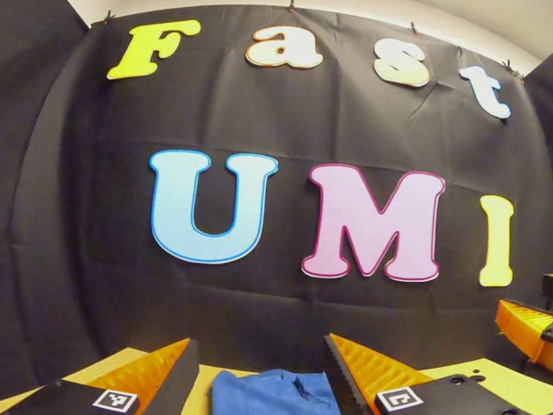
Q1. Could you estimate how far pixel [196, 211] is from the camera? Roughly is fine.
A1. 64 centimetres

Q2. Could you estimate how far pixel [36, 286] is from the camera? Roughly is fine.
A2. 52 centimetres

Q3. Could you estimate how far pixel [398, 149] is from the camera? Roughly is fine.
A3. 67 centimetres

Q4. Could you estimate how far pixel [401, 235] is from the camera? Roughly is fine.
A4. 61 centimetres

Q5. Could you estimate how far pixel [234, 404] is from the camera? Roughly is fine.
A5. 38 centimetres

